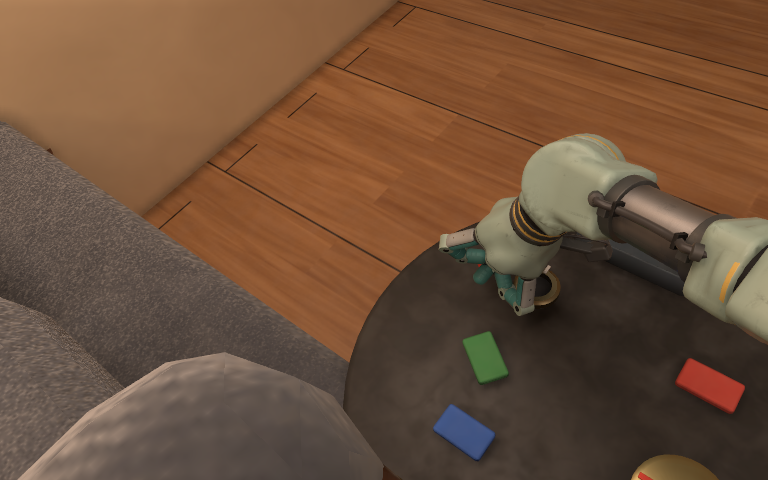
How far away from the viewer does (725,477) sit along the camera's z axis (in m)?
0.60

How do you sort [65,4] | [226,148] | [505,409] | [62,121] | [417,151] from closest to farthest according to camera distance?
[505,409] → [65,4] → [62,121] → [417,151] → [226,148]

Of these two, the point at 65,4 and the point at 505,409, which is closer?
the point at 505,409

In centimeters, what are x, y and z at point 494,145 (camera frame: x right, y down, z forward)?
(29.5, -25.2, 157.3)

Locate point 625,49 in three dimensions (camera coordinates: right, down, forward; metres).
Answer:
(0.710, -0.560, 1.731)

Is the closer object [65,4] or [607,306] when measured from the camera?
[607,306]

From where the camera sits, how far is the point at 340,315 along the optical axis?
4.335ft

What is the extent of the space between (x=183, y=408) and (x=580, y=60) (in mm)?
1726

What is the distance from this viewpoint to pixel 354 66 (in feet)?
6.17

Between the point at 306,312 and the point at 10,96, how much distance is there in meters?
0.77

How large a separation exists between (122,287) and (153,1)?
81.4cm

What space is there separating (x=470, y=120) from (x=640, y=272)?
98.2cm

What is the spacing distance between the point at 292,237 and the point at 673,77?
113.2 centimetres

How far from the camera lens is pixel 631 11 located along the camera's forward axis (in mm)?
1838

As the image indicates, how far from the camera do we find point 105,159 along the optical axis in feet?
4.76

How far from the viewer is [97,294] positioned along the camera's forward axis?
0.88 m

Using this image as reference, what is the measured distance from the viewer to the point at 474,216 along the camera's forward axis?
1.44 metres

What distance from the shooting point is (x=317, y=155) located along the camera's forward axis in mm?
1654

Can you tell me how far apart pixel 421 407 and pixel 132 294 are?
46.5 centimetres

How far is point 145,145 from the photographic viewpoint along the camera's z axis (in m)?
1.52

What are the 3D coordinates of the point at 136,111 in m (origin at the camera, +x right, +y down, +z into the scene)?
(-0.615, -0.319, 1.461)

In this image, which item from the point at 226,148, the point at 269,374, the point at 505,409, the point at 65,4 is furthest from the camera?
the point at 226,148

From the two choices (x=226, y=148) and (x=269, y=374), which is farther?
(x=226, y=148)
